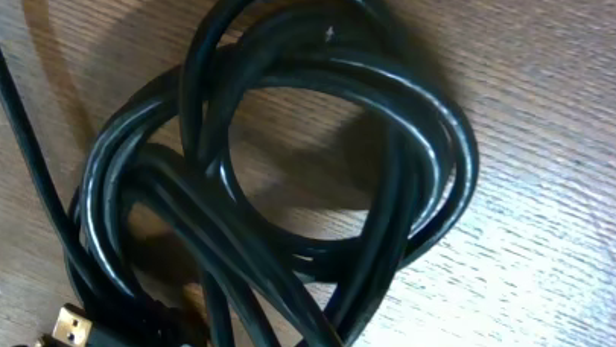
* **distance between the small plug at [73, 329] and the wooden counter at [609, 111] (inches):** 6.6
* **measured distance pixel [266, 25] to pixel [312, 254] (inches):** 2.5
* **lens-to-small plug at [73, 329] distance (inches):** 6.0
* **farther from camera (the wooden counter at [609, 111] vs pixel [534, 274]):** pixel [534, 274]
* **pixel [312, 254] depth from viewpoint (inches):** 5.5
